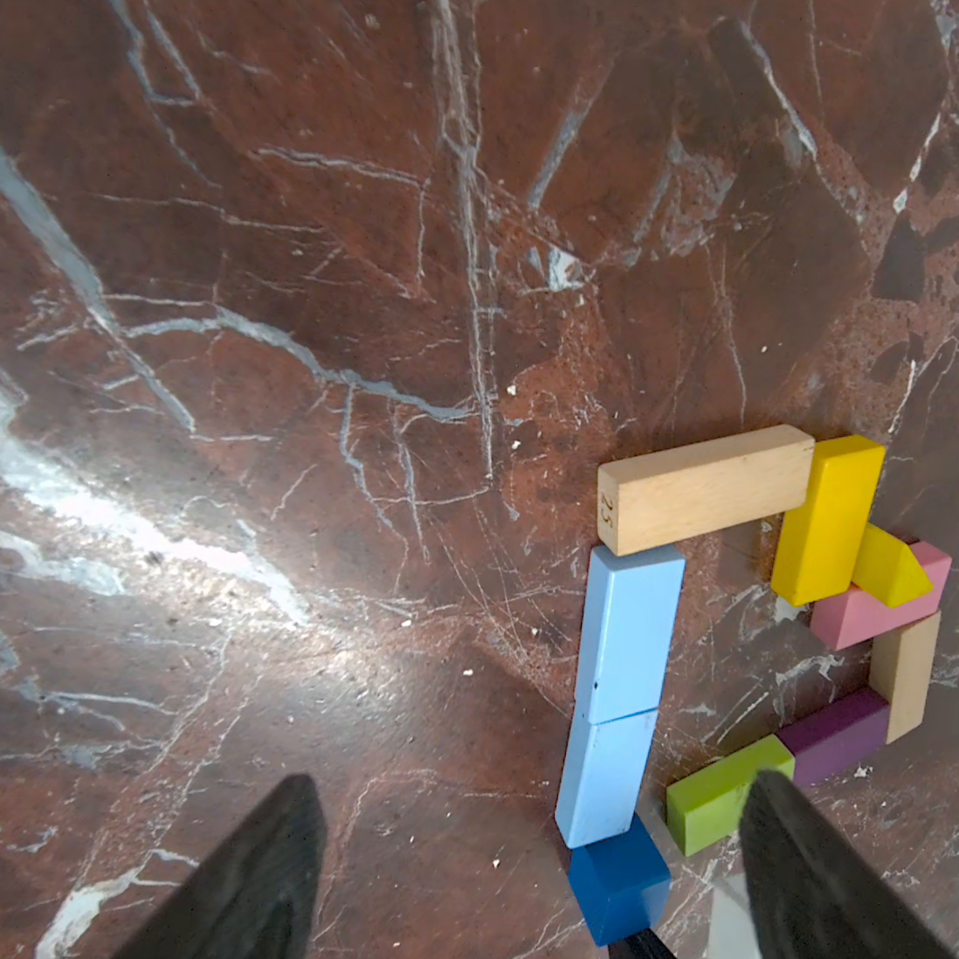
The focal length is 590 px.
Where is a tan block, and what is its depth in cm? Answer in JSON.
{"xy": [706, 491], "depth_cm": 19.0}
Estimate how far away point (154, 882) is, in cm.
18.4
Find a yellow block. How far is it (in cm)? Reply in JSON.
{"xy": [829, 517], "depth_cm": 21.8}
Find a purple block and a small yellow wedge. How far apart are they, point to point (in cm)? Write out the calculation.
Purple block: at (834, 734), depth: about 28.4 cm
Small yellow wedge: at (886, 567), depth: about 22.6 cm
Gap across the image: about 8.5 cm
Depth gap = 28.4 - 22.6 = 5.8 cm
Distance = sqrt(gap across the image^2 + depth gap^2) = sqrt(8.5^2 + 5.8^2) = 10.3 cm
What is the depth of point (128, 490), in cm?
13.9
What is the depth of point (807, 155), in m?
0.173
